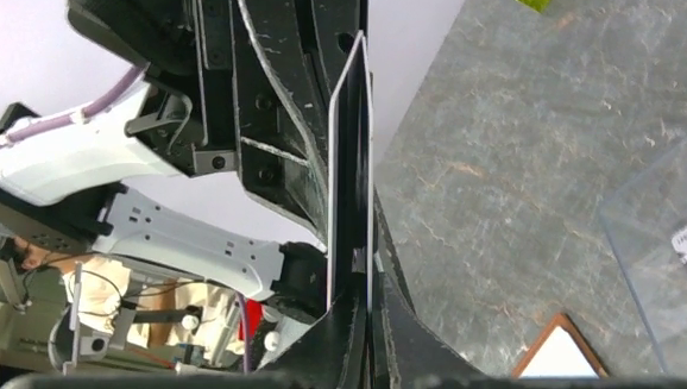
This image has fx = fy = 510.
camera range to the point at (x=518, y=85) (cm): 53
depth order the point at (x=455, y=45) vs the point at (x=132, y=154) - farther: point at (x=455, y=45)
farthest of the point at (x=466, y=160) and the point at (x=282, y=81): point at (x=466, y=160)
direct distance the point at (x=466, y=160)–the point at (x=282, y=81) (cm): 43
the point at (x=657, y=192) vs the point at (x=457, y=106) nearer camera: point at (x=657, y=192)
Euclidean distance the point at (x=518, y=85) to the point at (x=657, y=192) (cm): 23
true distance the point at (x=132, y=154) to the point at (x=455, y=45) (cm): 48
